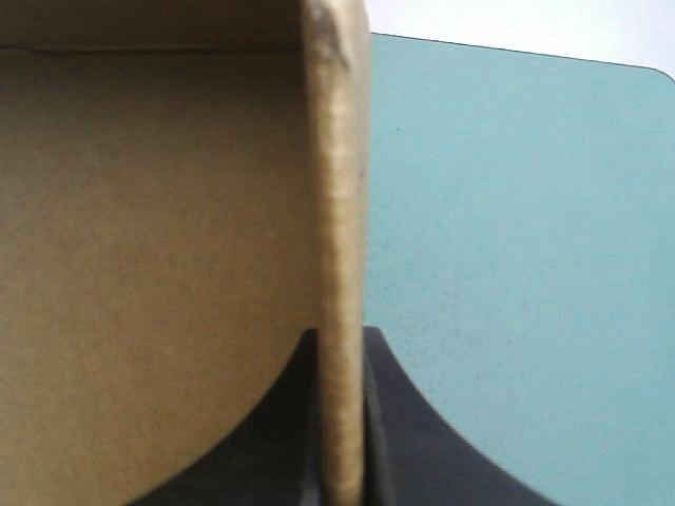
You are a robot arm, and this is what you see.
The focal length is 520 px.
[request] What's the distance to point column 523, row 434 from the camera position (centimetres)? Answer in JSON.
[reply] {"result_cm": 43.3}
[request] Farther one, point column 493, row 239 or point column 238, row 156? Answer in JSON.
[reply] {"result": "point column 493, row 239"}
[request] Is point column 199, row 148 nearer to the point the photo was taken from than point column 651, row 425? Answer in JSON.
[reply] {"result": true}
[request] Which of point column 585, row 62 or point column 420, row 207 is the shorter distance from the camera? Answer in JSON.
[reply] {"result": "point column 420, row 207"}
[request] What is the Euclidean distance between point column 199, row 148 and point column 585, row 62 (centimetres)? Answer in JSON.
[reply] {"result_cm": 58.3}
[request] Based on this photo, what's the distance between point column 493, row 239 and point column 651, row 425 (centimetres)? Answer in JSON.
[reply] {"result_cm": 20.3}
